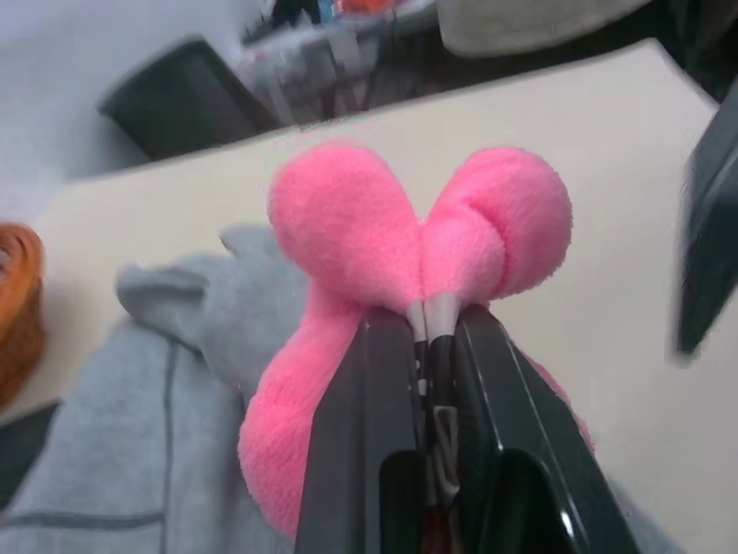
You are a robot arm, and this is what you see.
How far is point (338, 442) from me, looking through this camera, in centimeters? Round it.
Around 6 cm.
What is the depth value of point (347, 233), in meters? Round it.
Around 0.09 m.
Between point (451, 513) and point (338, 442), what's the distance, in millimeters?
Around 22 mm.
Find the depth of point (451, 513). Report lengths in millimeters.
Around 68 mm.
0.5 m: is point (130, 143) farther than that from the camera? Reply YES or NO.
YES.
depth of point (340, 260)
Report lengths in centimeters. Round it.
Around 9 cm.
